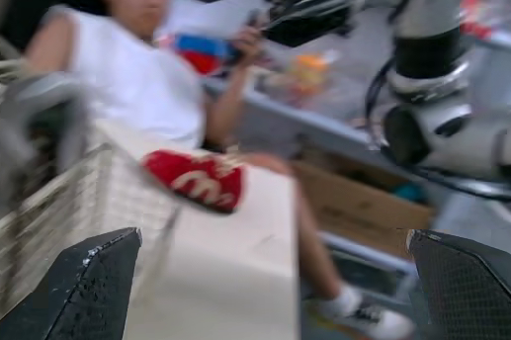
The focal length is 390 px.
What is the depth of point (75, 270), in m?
0.07
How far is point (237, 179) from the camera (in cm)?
58.7
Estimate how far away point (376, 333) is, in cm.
106.7
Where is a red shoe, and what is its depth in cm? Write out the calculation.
Pixel: (209, 179)
Opposite edges: (151, 152), (241, 192)
Size in pixels = √((241 - 151)² + (192 - 152)²) = 98 px
Real size ≈ 15.7 cm
Distance from the camera = focal length × real size / size in pixels = 390 × 15.7 / 98 = 62.5 cm
